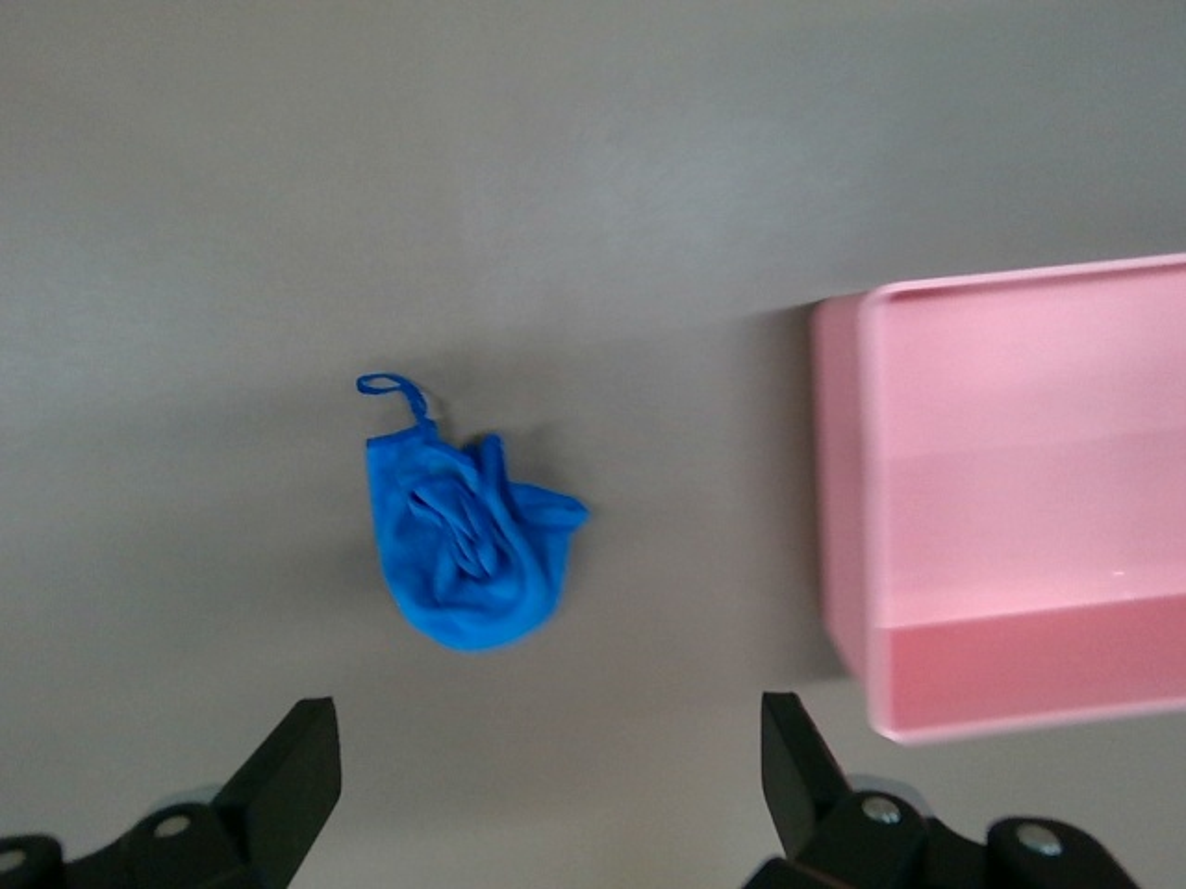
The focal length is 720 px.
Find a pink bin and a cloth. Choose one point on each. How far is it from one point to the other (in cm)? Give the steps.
Pink bin: pixel (1003, 412), depth ≈ 43.8 cm
Cloth: pixel (471, 541), depth ≈ 41.1 cm
Gap in the image plane ≈ 33.0 cm
Depth gap = 43.8 - 41.1 = 2.7 cm
Straight-line distance = √(gap in the image plane² + depth gap²) = √(33.0² + 2.7²) = 33.1 cm
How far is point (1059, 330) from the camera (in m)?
0.43
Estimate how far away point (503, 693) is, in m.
0.47
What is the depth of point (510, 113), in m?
0.39
